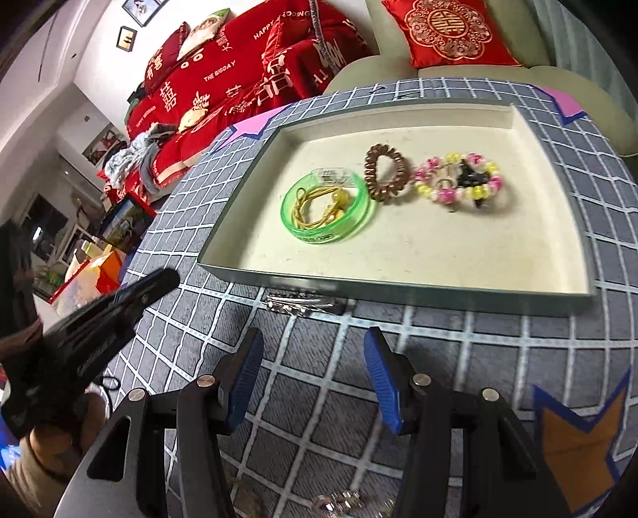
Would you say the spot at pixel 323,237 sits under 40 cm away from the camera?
Yes.

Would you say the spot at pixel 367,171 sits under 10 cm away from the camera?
No.

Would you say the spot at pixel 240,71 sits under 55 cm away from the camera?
No.

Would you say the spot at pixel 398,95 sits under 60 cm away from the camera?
Yes.

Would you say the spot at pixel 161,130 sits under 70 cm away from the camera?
No.

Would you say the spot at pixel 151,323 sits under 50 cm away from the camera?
Yes.

